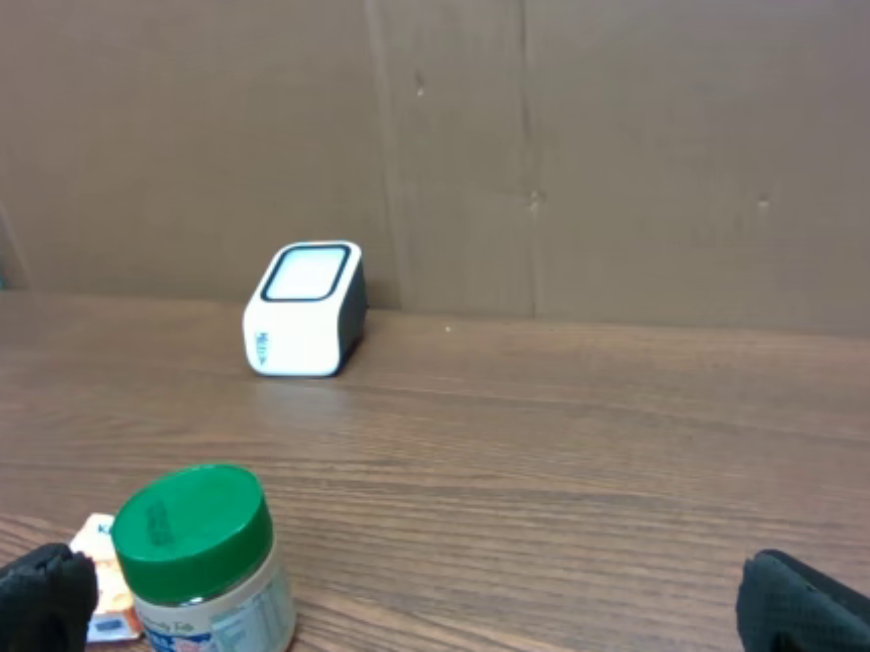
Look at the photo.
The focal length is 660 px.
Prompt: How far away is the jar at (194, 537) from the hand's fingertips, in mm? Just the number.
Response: 204

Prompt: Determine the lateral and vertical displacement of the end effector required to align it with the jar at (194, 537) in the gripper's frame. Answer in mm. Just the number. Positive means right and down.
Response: -97, 115

